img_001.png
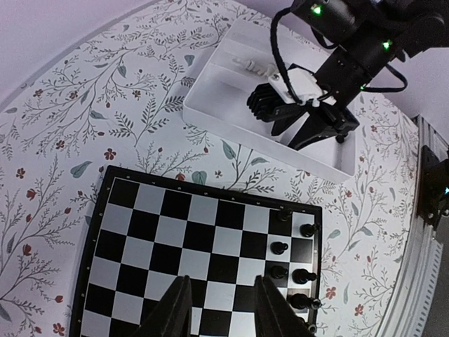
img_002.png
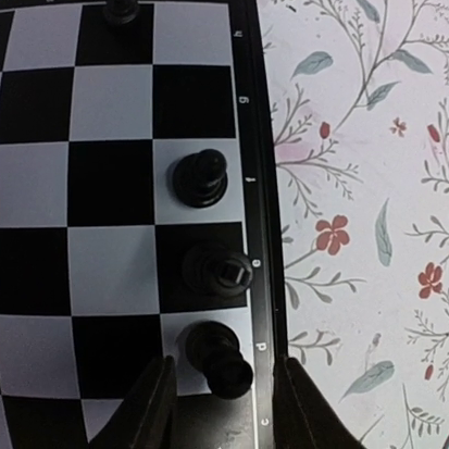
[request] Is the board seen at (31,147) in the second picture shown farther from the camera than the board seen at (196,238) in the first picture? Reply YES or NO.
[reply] NO
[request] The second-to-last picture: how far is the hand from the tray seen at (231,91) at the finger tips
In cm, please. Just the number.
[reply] 32.7
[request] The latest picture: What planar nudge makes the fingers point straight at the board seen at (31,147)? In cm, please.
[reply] 7.2 left; 4.6 up
